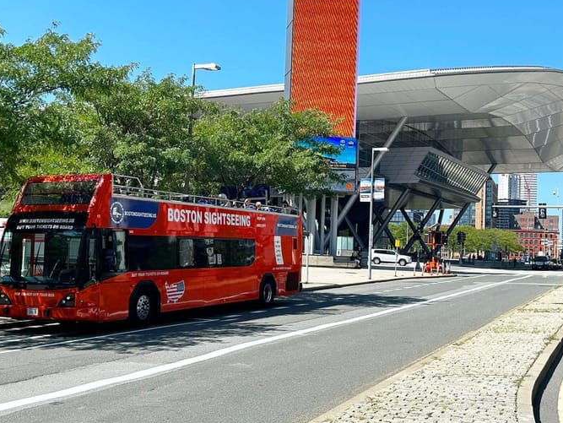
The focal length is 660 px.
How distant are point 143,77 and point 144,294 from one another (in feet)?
32.5

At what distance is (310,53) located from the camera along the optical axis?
59.6m

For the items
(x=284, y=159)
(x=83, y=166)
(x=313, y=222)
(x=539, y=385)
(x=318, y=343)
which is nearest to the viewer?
(x=539, y=385)

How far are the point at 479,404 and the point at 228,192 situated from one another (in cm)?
2206

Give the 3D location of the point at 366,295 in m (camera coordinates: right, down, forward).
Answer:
(3.52, 3.49, 27.39)

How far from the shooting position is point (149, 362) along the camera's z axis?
10303mm

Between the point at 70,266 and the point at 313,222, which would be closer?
the point at 70,266

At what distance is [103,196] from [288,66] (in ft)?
157

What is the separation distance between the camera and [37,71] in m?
13.5

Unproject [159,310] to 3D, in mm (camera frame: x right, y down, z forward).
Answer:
(-2909, 2347, 15803)

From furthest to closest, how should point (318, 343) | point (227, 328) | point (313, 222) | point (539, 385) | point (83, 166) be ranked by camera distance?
point (313, 222) → point (83, 166) → point (227, 328) → point (318, 343) → point (539, 385)

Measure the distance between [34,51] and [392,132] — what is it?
198 feet

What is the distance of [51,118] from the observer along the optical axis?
1388 centimetres

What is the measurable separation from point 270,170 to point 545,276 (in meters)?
39.4

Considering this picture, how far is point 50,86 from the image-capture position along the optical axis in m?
13.8

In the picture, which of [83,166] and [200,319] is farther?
[83,166]

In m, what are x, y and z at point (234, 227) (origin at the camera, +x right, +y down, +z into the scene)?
(-1.37, 0.47, 19.31)

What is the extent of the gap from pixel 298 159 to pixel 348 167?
84.8ft

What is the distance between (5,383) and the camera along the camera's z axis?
8.54 meters

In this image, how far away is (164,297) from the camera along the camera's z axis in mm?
15996

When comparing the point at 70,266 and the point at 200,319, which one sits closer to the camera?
the point at 70,266

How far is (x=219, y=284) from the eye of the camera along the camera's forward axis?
18.4m

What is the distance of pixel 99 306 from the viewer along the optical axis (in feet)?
45.1
